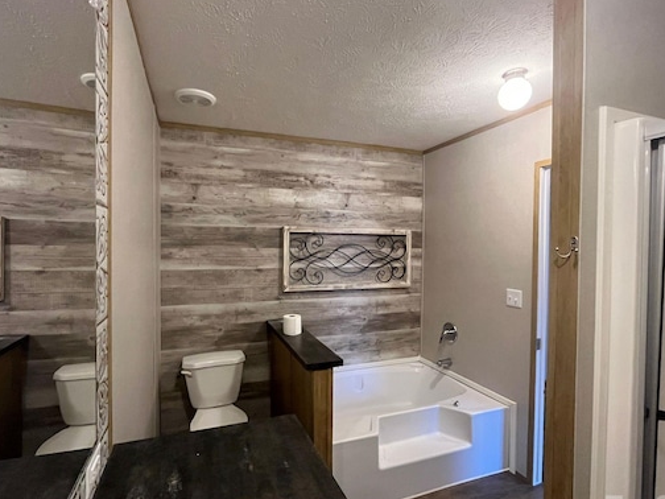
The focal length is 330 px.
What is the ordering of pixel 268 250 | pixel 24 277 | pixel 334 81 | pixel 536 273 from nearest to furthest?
1. pixel 24 277
2. pixel 334 81
3. pixel 536 273
4. pixel 268 250

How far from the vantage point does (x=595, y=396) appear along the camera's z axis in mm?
1079

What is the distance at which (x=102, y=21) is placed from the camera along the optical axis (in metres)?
0.86

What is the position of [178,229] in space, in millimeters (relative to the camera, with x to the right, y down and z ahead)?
(-1125, -145, 2358)

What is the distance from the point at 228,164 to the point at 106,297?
1766mm

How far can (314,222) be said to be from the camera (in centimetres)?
272

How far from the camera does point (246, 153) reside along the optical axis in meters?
2.54

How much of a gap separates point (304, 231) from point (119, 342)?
1.72 meters

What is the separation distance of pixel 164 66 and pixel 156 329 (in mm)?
1572

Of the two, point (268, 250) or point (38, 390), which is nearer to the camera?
point (38, 390)

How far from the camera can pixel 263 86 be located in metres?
1.86

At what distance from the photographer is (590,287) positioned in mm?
1099

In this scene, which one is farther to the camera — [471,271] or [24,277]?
[471,271]

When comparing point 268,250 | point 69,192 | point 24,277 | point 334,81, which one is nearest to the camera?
point 24,277

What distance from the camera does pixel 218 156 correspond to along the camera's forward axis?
8.07 ft

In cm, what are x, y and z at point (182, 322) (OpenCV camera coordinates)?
(-111, 54, 237)

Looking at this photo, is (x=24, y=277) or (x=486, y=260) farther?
(x=486, y=260)

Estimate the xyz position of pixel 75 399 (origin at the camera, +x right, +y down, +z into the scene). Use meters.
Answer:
(-0.59, 0.34, 0.72)

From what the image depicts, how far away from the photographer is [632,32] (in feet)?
3.77

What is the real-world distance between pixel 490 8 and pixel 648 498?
6.08 feet

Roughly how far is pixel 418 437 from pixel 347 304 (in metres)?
1.10

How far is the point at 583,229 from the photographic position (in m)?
1.09

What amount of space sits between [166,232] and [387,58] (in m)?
1.81
